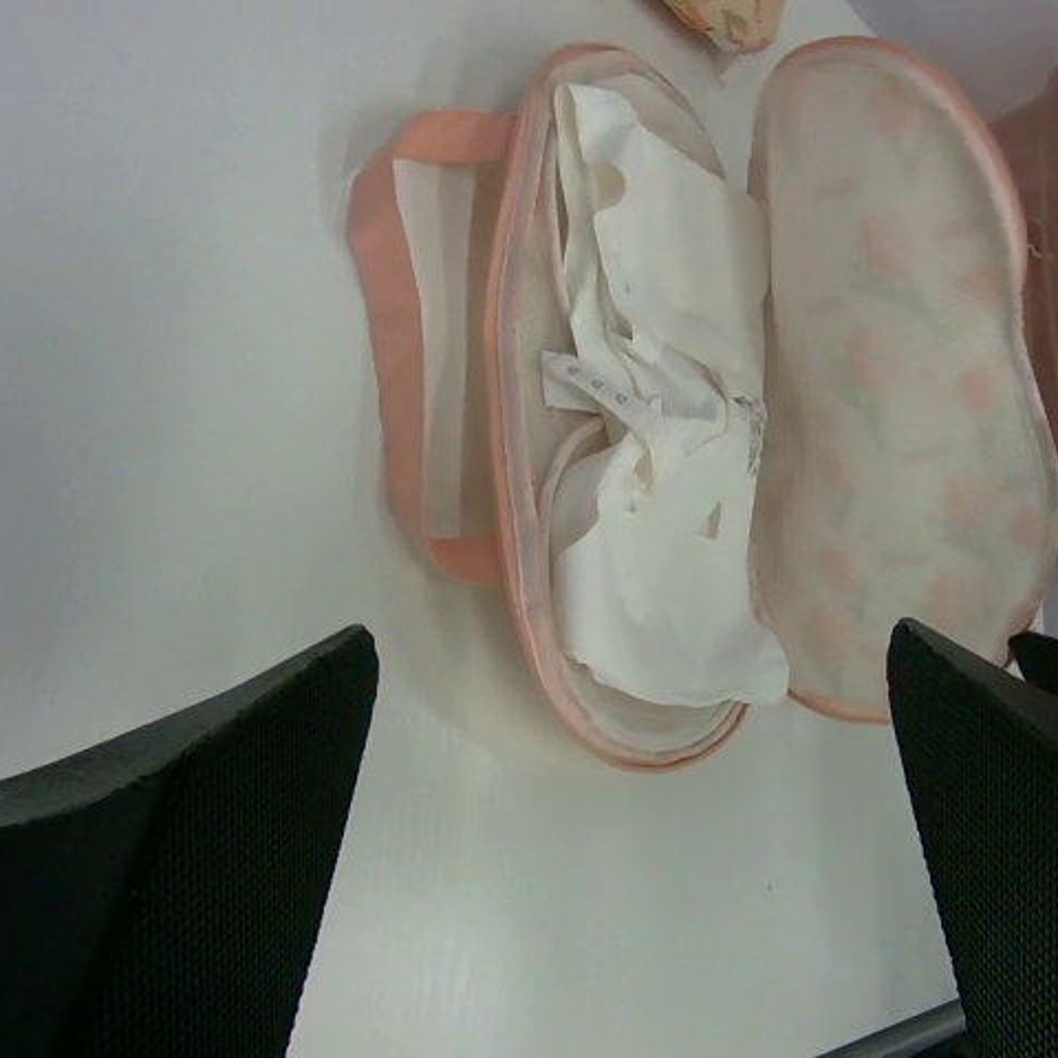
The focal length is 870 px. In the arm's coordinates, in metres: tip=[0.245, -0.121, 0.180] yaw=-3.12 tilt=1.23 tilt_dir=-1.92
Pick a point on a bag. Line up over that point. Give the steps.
Bag: pixel (933, 281)
Spot straight below the gripper: (229, 667)
Gap right in the image: about 0.205 m
Gap up in the image: about 0.154 m
Image right, in the arm's axes = (cos(yaw), sin(yaw)) = (cos(-3.12), sin(-3.12)) = (-1.000, -0.022)
Image up, in the arm's axes = (-sin(yaw), cos(yaw)) = (0.022, -1.000)
Move = gap right * image right + gap up * image up = 0.205 * (-1.000, -0.022) + 0.154 * (0.022, -1.000) = (-0.202, -0.159) m
Target = tip + move = (0.245, -0.121) + (-0.202, -0.159) = (0.043, -0.280) m
Length of the move = sqrt((-0.202)^2 + (-0.159)^2) = 0.257 m
Already lined up (within 0.02 m)? 0.257 >= 0.02, so no
